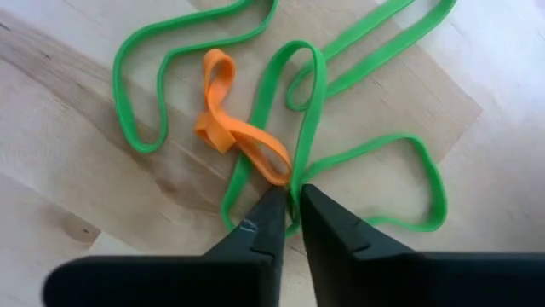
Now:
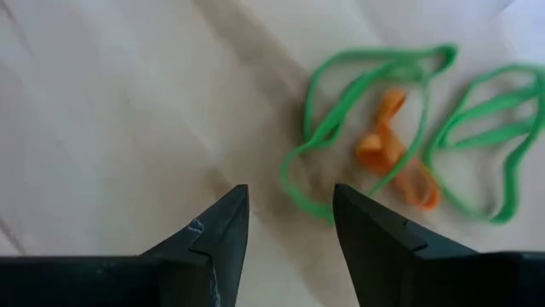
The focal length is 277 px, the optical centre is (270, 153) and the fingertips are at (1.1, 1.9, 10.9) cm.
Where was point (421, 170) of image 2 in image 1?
[272, 146]
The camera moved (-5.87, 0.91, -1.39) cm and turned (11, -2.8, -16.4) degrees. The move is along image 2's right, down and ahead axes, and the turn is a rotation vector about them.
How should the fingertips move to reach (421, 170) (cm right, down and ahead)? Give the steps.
In image 1: (272, 146)
Lens distortion: small
Without the rotation = (272, 146) rotated by (-11, 2.8, 16.4) degrees = (280, 202)
Shift in x = 280 - 421 = -141 px
Pixels from centre = 280 - 270 = 10 px
Depth = (focal length * move right - pixels from centre * move ahead) / shift = (277 * (-5.87) - 10 * (-1.39)) / (-141) = (-1625.99 - (-13.9)) / (-141) = -1612.09 / (-141) = 11.4 cm
Right of the camera = (x - centre x) * depth / focal length = (421 - 270) * 11.4 / 277 = 6.2 cm
Down from the camera = (y - centre y) * depth / focal length = (170 - 153) * 11.4 / 277 = 0.7 cm
Offset = (right, down, depth) - fingertips = (6.2, 0.7, 11.4) - (1.1, 1.9, 10.9) = (5.1, -1.2, 0.5) cm
Is that point where the fingertips would close? no
